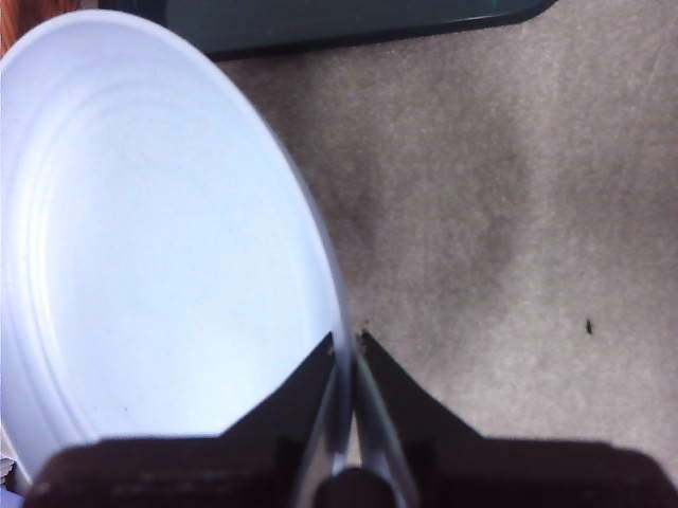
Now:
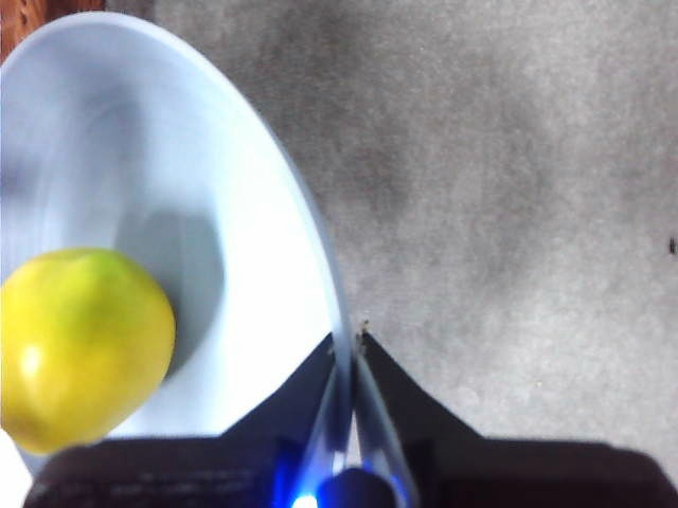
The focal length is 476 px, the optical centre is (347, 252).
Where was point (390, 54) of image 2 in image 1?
[341, 148]
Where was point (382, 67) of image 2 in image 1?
[334, 159]
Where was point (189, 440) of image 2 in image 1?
on the gripper
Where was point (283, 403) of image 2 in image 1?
on the gripper
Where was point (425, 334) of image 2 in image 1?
hidden
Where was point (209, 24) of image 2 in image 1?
hidden
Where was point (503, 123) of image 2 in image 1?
[440, 213]
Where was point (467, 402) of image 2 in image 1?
hidden
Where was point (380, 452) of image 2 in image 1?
on the gripper
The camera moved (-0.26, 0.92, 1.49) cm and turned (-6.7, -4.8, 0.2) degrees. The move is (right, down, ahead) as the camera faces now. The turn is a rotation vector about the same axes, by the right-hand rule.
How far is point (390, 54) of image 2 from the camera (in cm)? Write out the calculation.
In image 1: (341, 148)
Lens distortion: small
With the camera's turn undone = (341, 148) rotated by (6.7, 4.8, -0.2) degrees = (381, 87)
Parallax in y = 87 - 54 = 33 px
Pixels from centre = 87 - 252 = -165 px
Depth = (focal length · move down - pixels from centre · move ahead) / parallax = (476 · 0.92 - (-165) · 1.49) / 33 = (437.92 - (-245.85)) / 33 = 683.77 / 33 = 20.7 cm
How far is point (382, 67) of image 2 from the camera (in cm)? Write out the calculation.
In image 1: (334, 159)
Lens distortion: small
With the camera's turn undone = (334, 159) rotated by (6.7, 4.8, -0.2) degrees = (374, 99)
Parallax in y = 99 - 67 = 32 px
Pixels from centre = 99 - 252 = -153 px
Depth = (focal length · move down - pixels from centre · move ahead) / parallax = (476 · 0.92 - (-153) · 1.49) / 32 = (437.92 - (-227.97)) / 32 = 665.89 / 32 = 20.8 cm
